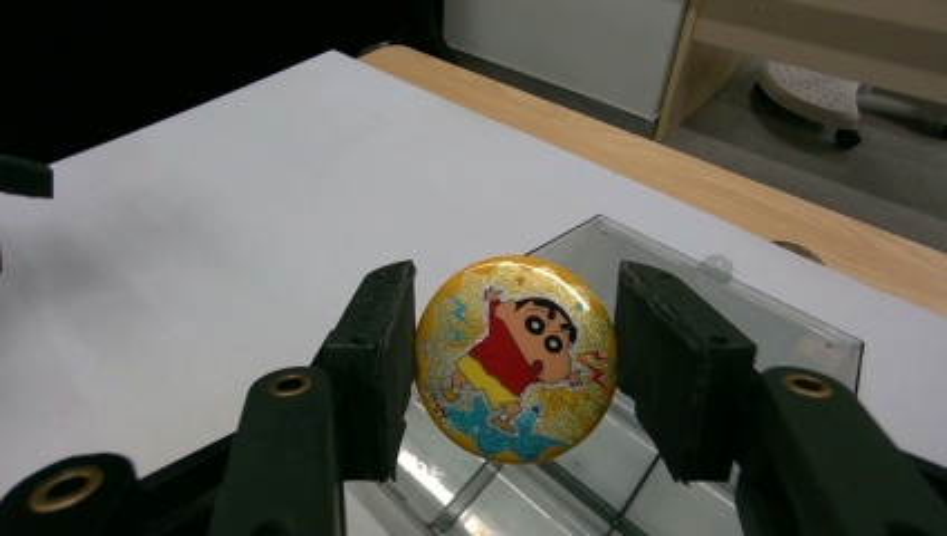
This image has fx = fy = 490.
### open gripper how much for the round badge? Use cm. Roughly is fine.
Around 4cm.

